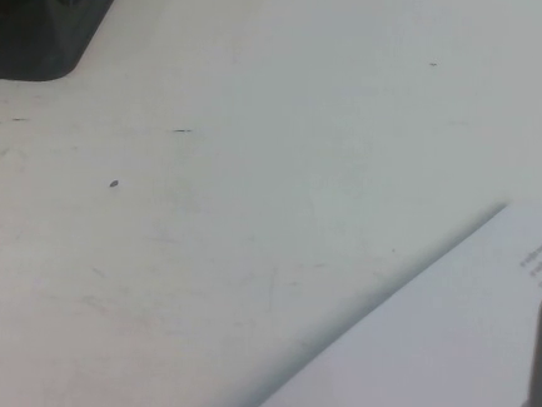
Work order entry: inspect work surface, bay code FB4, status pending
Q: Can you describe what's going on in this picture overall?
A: The view shows a pale, slightly scuffed surface with a few small dark marks on it. A white sheet-like item with a bit of grey print reaches in from the lower right, casting a soft shadow along its edge. Dark shapes poke in at the top left corner and the lower right edge.
Q: Depth order question: does the spot at pixel (431, 61) come after the spot at pixel (368, 307) going away from the camera?
A: Yes
Q: How far away from the viewer does the spot at pixel (468, 294) sit?
A: Around 28 centimetres.
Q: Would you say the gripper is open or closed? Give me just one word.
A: Open
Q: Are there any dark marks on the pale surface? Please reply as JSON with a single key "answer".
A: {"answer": "yes"}
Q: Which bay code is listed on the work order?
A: Bay code FB4
Q: How much distance separates the camera from the spot at pixel (293, 378)?
A: 26 centimetres from the camera.
Q: Along the viewing direction, how far away is the printed sheet @ (437, 397)?
A: Maybe 25 centimetres.
